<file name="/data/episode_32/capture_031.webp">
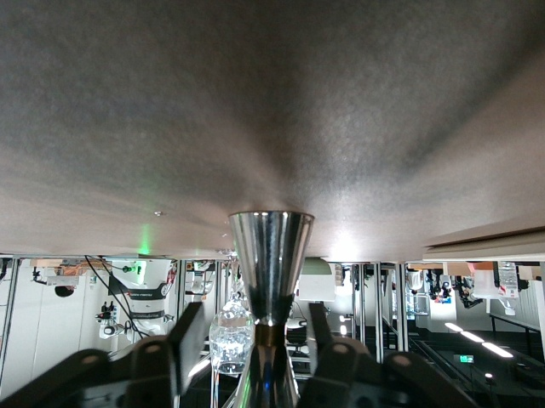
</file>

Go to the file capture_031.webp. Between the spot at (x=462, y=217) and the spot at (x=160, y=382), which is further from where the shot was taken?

the spot at (x=462, y=217)

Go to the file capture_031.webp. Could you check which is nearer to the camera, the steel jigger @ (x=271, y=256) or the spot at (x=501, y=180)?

the spot at (x=501, y=180)

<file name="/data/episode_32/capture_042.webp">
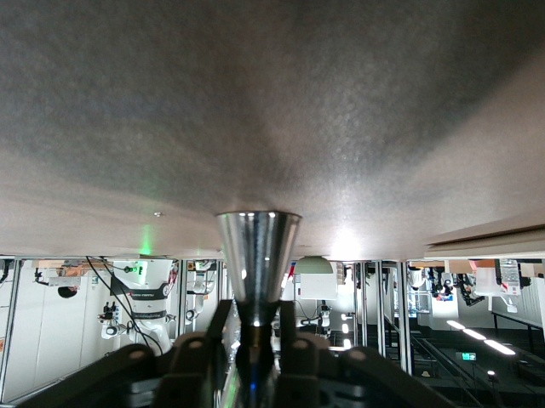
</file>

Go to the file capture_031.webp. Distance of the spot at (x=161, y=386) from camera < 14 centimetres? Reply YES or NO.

YES

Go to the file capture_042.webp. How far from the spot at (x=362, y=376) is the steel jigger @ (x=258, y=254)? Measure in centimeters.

~5.9 centimetres

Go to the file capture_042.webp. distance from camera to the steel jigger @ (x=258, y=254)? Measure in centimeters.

~13.6 centimetres

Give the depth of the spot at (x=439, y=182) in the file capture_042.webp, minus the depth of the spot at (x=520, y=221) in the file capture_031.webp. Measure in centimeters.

-7.0 centimetres

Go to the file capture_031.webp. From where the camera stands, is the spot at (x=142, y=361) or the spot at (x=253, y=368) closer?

the spot at (x=142, y=361)

